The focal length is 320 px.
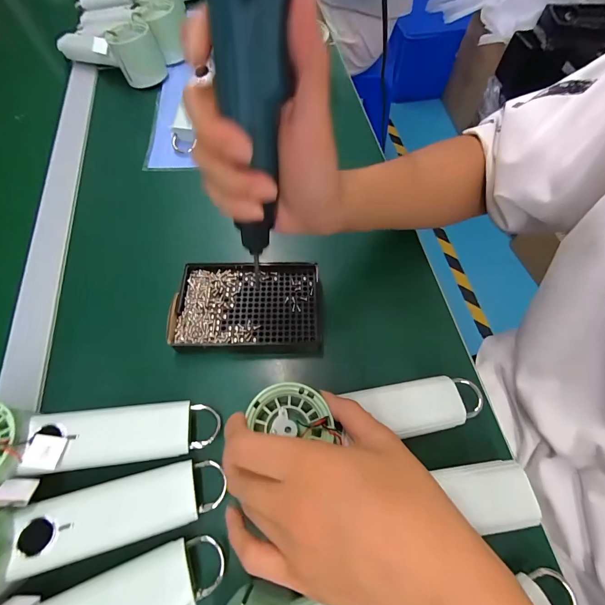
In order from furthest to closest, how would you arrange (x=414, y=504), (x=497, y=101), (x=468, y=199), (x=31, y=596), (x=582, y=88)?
1. (x=497, y=101)
2. (x=468, y=199)
3. (x=582, y=88)
4. (x=31, y=596)
5. (x=414, y=504)

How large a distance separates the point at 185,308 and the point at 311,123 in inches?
8.15

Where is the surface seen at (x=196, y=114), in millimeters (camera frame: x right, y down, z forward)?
(-56, -99, 168)

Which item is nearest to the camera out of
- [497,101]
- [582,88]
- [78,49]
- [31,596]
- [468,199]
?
[31,596]

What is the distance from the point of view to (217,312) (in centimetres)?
31.3

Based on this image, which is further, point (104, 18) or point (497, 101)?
point (497, 101)

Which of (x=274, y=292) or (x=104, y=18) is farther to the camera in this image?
(x=104, y=18)

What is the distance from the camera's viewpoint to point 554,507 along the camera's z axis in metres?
0.298

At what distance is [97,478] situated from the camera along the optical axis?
0.796ft

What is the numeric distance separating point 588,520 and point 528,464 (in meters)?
0.055

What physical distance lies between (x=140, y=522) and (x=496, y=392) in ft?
1.208

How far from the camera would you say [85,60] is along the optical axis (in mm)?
505

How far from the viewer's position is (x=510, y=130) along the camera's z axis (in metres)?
0.283

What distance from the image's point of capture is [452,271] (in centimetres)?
113.1

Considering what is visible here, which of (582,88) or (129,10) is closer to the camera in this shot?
(582,88)

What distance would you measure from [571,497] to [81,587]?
1.323 feet

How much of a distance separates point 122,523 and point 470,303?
114.4 centimetres

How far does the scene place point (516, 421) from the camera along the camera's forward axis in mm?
343

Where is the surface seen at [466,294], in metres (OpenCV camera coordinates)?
(0.575, -0.028, 1.117)

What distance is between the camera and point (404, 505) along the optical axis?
0.521ft

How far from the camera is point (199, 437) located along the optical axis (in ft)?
0.872

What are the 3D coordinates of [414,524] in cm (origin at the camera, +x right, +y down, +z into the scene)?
(5.4, 10.7, 15.4)

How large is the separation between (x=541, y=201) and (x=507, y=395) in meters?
0.211
